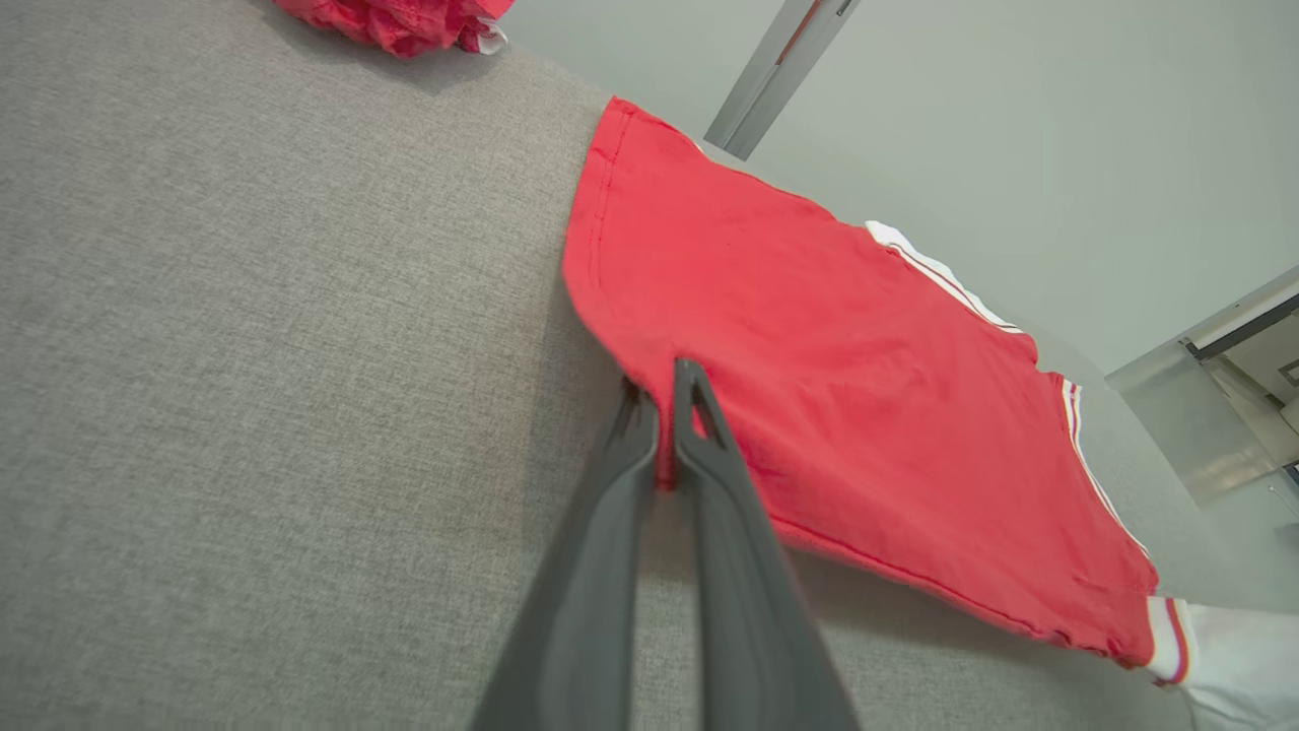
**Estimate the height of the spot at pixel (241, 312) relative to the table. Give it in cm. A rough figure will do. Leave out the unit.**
0

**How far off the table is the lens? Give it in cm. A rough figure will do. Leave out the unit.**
17

